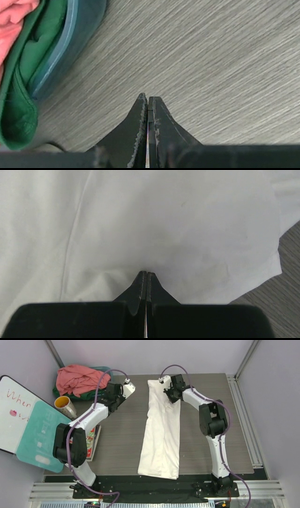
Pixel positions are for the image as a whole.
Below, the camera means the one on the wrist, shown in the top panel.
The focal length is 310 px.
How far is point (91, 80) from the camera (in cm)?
35.6
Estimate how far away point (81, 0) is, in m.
0.247
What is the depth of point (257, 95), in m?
0.251
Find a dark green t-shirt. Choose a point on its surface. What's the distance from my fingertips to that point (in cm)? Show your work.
Where the fingertips would meet: at (150, 101), depth ≈ 14.9 cm
Dark green t-shirt: at (23, 85), depth ≈ 27.9 cm
Ahead = object depth − fingertip depth = 27.9 − 14.9 = 13.0 cm
Right of the fingertips ≈ -11.8 cm
Down from the fingertips ≈ 0.2 cm
Distance = √(ahead² + right² + down²) = √(13.0² + (-11.8)² + 0.2²) = 17.6 cm
